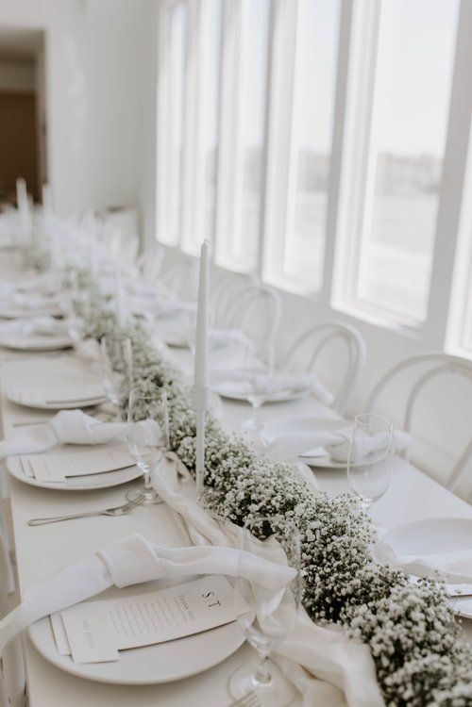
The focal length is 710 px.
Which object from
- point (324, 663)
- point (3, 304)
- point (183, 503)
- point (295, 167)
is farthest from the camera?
point (295, 167)

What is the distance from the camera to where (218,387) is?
7.06ft

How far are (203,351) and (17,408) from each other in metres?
0.91

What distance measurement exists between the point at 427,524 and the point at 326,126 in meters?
3.59

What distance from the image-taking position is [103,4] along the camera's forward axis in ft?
27.2

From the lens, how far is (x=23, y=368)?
2357mm

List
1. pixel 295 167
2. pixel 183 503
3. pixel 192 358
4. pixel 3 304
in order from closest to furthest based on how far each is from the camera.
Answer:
pixel 183 503, pixel 192 358, pixel 3 304, pixel 295 167

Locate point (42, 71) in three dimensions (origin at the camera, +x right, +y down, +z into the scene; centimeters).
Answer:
(-267, -389, 980)

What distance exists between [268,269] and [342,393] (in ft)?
8.81

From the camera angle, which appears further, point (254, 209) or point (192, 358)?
point (254, 209)

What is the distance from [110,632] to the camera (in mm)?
975

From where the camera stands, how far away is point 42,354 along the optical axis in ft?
8.41

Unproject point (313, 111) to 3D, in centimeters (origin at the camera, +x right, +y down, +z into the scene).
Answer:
(50, -157, 462)

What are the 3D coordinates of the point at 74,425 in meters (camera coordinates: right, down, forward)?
(-0.37, 0.16, 1.63)

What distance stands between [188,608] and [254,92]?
5264 mm

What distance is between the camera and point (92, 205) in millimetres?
9031

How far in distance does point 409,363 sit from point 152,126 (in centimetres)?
673

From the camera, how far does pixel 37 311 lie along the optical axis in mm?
3279

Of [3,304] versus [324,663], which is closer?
[324,663]

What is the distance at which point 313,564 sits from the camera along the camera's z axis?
41.1 inches

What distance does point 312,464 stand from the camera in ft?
5.27

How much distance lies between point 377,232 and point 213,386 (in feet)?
7.09
